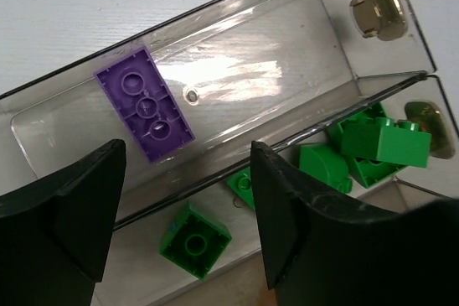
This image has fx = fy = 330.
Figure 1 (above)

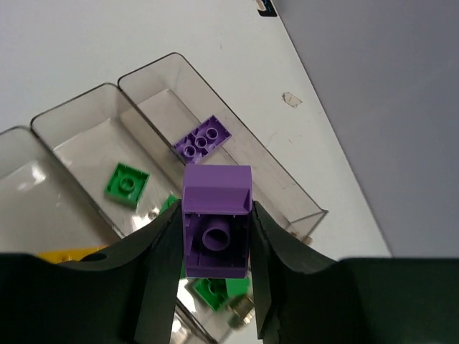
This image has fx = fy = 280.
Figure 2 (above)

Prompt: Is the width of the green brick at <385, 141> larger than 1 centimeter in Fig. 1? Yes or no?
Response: Yes.

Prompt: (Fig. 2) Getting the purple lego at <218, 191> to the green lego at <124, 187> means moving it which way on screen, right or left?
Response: left

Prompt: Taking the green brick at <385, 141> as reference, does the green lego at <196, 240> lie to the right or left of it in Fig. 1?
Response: left

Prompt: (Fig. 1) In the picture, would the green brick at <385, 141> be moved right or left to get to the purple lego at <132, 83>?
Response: left

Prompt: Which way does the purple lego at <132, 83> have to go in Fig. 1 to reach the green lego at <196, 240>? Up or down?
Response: down

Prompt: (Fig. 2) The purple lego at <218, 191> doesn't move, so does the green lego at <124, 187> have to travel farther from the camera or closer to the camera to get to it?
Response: closer

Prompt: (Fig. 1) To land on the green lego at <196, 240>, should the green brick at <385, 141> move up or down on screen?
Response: down

